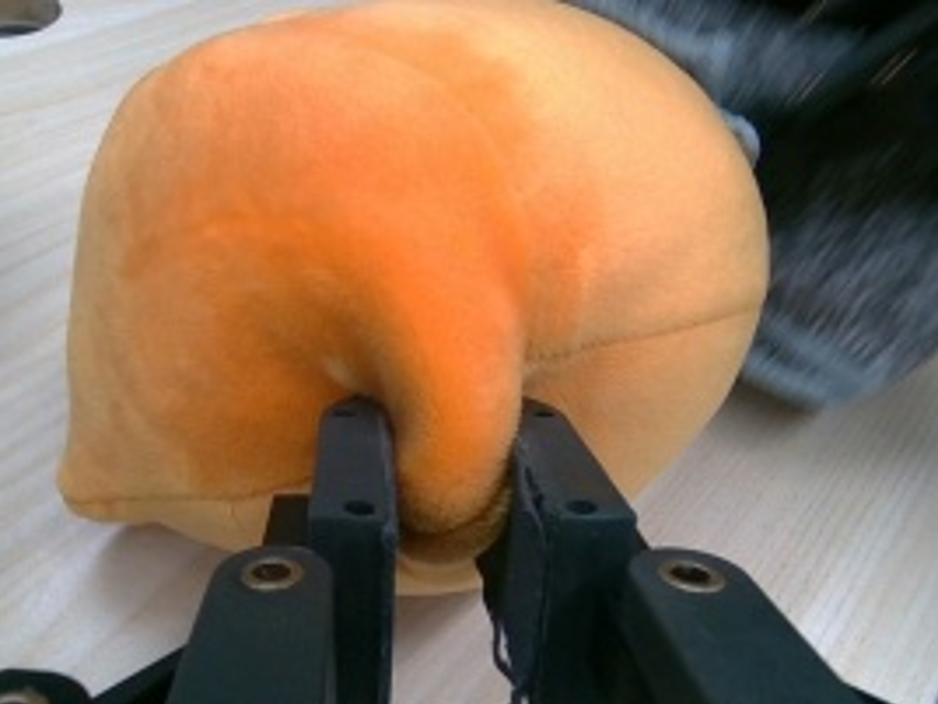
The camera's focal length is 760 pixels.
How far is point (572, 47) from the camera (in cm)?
9.6
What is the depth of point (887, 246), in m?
0.170
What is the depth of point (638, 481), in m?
0.130
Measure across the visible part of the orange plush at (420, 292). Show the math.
Physical size ≈ 10.3 cm
Edges: (77, 270), (755, 314)
Size in pixels = √((755 - 77)² + (314 - 270)²) = 679 px
